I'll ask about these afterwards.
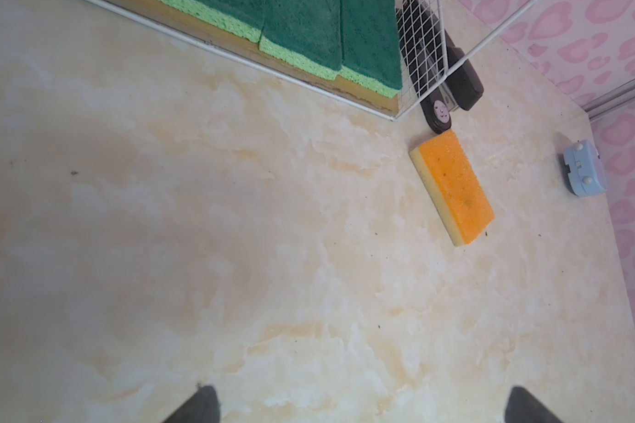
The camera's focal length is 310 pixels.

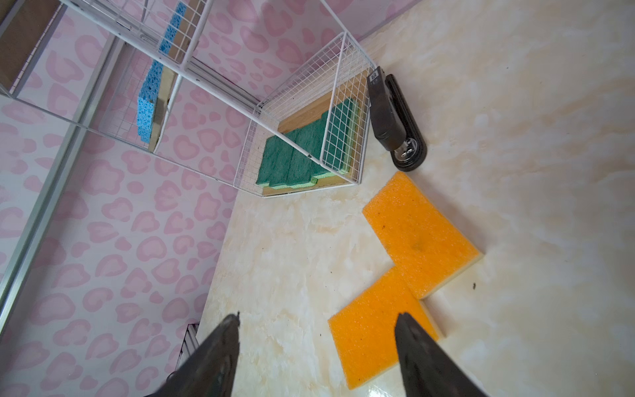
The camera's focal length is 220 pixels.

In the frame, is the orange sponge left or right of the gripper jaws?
Right.

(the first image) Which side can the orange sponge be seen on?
Right.

